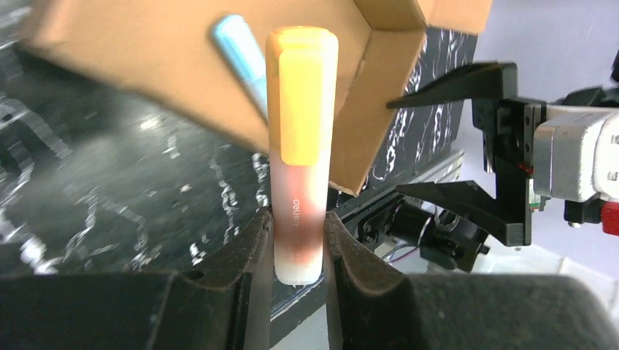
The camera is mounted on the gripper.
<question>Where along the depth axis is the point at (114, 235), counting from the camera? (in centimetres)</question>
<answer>21.5cm</answer>
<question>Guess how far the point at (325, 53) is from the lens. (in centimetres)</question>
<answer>9.4cm</answer>
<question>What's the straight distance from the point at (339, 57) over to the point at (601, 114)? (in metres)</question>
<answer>0.219m</answer>
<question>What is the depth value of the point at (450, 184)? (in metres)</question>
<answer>0.311m</answer>
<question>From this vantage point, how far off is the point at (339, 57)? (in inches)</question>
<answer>12.8in</answer>
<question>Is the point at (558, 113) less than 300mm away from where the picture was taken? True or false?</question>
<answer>true</answer>
